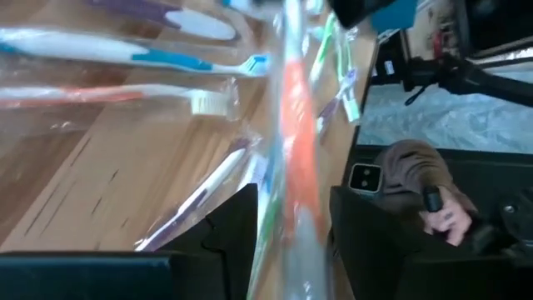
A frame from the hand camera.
**Do we move right or left to line up with the toothbrush seen at [193, 22]?**
left

**How far in front of the tool tip does the toothbrush seen at [193, 22] sit along the approach axis, ignoring sideways offset (cm)?**
9.7

**Wrist camera view: which way, up or down, to aim the gripper at the toothbrush seen at [193, 22]?**
up

